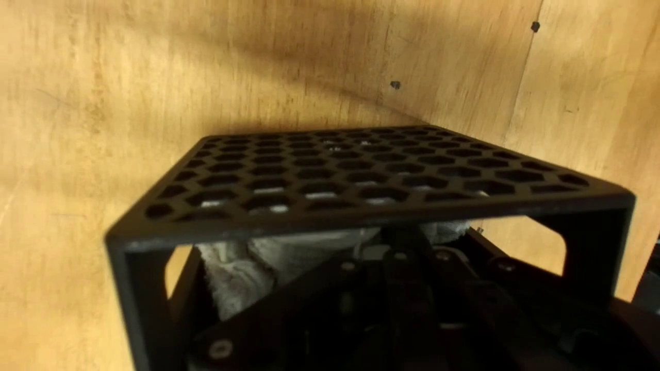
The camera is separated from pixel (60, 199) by 209 mm.
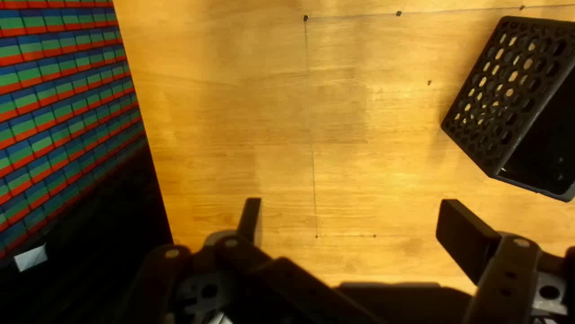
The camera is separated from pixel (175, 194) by 490 mm.
